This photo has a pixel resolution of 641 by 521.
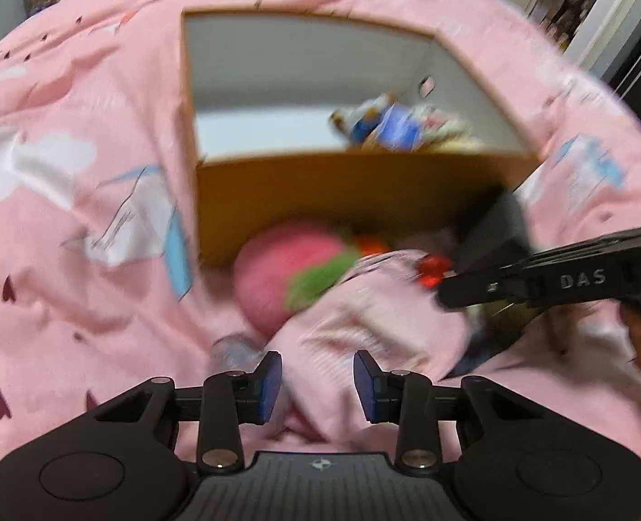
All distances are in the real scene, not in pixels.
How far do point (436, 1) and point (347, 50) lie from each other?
0.756 m

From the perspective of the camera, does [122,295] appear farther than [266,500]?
Yes

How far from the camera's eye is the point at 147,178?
230mm

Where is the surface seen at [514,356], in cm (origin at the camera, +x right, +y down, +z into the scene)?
(15.3, 7.3, 22.6)

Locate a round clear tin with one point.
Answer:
(233, 352)

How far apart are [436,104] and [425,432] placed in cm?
40.2

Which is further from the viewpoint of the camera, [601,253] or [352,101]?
[352,101]

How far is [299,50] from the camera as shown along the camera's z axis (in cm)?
31.7

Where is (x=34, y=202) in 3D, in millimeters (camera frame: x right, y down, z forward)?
(-199, -44, 171)

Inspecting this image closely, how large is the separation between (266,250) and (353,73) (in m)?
0.276

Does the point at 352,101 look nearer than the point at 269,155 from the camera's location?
No

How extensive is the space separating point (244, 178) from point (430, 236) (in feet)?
0.701

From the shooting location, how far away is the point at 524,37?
0.771 meters

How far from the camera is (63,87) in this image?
266 mm

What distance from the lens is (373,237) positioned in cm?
26.0

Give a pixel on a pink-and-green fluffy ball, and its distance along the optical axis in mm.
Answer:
(287, 270), 207 mm

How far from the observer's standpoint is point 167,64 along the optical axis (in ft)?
1.041

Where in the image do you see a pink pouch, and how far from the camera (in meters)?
(365, 321), 0.184 meters

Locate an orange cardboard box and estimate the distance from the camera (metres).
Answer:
[346,193], 0.219 metres

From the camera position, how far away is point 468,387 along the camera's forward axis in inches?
3.30

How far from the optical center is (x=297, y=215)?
0.732 feet
